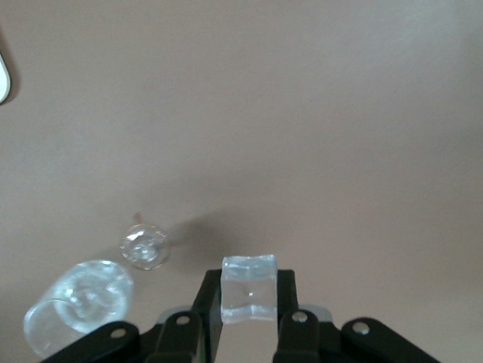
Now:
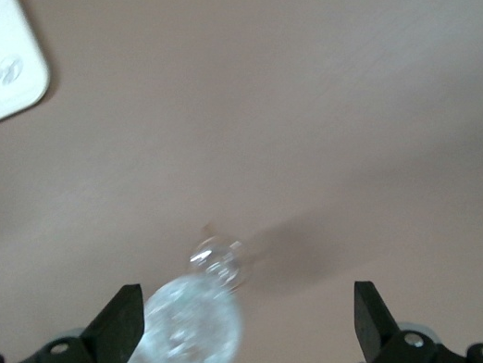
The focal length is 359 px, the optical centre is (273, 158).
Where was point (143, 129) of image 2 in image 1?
[87, 132]
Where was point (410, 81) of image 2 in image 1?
[309, 111]
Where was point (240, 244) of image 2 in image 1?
[162, 231]
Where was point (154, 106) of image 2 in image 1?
[96, 114]
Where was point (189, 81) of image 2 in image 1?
[125, 96]
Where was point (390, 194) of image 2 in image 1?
[285, 204]
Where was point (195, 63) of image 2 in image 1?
[131, 81]
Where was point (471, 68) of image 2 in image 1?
[363, 104]
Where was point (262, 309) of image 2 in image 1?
[177, 283]
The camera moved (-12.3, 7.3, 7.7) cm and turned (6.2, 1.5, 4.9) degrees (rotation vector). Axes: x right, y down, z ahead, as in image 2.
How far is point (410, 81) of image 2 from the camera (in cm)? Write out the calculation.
Match in image 1: (309, 111)
Lens distortion: small
Corrected for the turn = (309, 111) rotated by (-6.2, -1.5, -4.9) degrees = (297, 148)
Shift in x = 297 - 410 = -113 px
Pixels from centre = 297 - 273 = 24 px
Depth = (focal length × move right - pixels from centre × move ahead) / shift = (359 × (-12.3) - 24 × 7.7) / (-113) = (-4415.7 - 184.8) / (-113) = -4600.5 / (-113) = 40.7 cm
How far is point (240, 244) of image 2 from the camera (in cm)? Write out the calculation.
Match in image 1: (162, 231)
Lens distortion: small
Corrected for the turn = (162, 231) rotated by (-6.2, -1.5, -4.9) degrees = (157, 283)
Shift in x = 157 - 240 = -83 px
Pixels from centre = 157 - 273 = -116 px
Depth = (focal length × move right - pixels from centre × move ahead) / shift = (359 × (-12.3) - (-116) × 7.7) / (-83) = (-4415.7 - (-893.2)) / (-83) = -3522.5 / (-83) = 42.4 cm
